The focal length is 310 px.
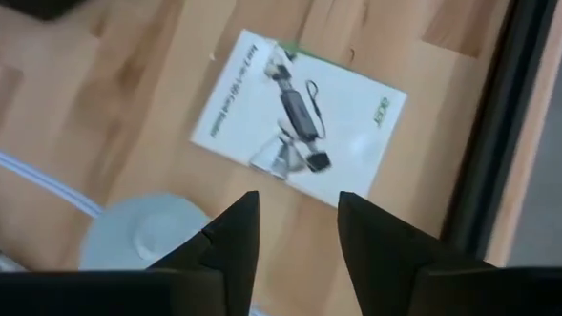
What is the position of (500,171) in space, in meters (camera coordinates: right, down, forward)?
(0.131, 0.008, 0.186)

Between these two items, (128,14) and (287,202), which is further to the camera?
(128,14)

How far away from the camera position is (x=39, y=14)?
0.215 metres

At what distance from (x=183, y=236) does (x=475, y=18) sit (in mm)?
245

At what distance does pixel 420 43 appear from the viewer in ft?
0.710

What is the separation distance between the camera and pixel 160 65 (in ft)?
0.734

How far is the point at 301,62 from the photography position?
0.666 feet

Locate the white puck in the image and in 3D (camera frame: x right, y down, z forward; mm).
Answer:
(145, 232), at (-84, 46, 190)

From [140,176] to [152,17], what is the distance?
119 mm

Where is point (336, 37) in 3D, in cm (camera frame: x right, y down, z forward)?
(3.9, -8.5, 22.0)

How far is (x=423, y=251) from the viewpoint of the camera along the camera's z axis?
6.6 cm

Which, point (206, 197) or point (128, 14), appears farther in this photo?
point (128, 14)

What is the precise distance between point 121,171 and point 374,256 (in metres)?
0.192

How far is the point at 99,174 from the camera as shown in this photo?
0.215 metres

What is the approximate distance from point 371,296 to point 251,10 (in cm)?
21.0

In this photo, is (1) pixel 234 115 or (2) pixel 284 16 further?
(2) pixel 284 16

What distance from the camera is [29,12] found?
0.208m

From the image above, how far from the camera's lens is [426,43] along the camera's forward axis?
21.6cm
